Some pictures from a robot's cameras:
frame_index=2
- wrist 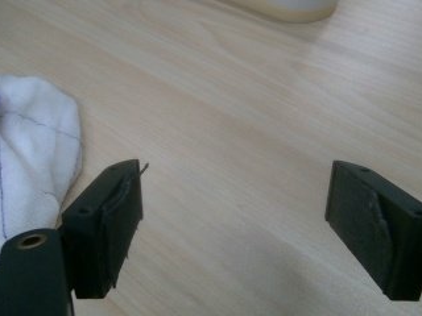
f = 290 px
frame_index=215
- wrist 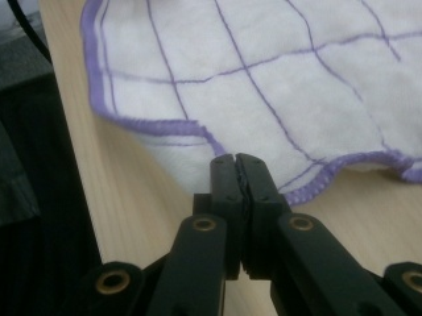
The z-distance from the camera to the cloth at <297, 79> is 5.8 inches.
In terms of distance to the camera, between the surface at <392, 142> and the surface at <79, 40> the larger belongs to the surface at <79, 40>.
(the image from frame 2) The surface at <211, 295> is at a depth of 4.9 inches.
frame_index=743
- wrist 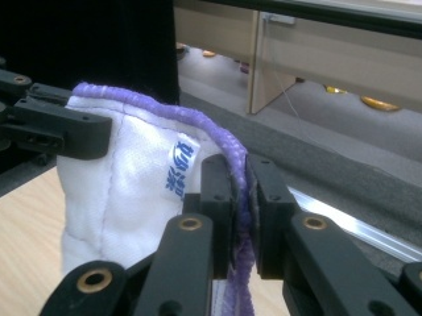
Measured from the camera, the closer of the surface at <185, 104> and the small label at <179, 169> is the small label at <179, 169>.
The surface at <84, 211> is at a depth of 6.1 inches.
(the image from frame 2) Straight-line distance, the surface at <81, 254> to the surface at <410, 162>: 6.4 inches.
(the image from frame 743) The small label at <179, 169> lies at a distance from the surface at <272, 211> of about 2.0 inches.
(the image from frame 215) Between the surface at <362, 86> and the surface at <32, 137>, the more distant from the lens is the surface at <32, 137>.
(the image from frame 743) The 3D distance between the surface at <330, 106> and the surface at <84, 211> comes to 76.3 inches.
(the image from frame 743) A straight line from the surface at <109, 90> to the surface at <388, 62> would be 54.8 inches long.
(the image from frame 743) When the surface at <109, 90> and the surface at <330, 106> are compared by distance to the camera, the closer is the surface at <109, 90>.
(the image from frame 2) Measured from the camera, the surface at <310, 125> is 6.7 inches away.
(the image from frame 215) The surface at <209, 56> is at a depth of 6.5 inches.
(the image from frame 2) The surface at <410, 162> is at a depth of 6.0 inches.
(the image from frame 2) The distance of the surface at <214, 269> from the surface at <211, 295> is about 0.4 inches.
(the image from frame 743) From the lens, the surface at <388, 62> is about 47.8 inches away.
